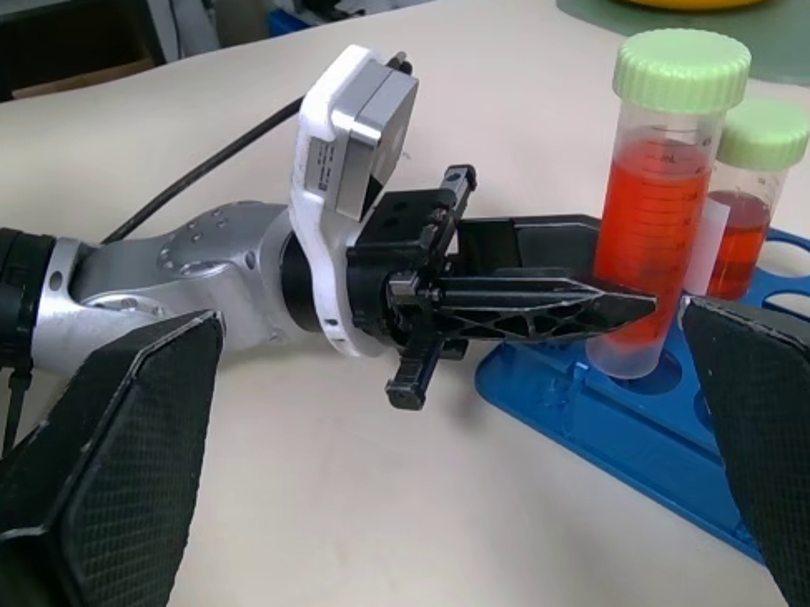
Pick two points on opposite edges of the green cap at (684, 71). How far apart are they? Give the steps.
Physical span ~ 3.4 cm
Edges: (617, 64), (747, 78)
Apparent span = sqrt((747 - 617)**2 + (78 - 64)**2) = 131 px
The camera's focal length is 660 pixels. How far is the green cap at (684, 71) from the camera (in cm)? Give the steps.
Depth = focal length * physical span / apparent span = 660 * 3.4 / 131 = 17.1 cm
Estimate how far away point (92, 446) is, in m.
0.06
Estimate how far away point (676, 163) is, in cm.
18.7
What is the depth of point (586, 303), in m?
0.21
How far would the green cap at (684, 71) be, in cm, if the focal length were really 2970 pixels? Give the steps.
Depth = focal length * physical span / apparent span = 2970 * 3.4 / 131 = 77.1 cm
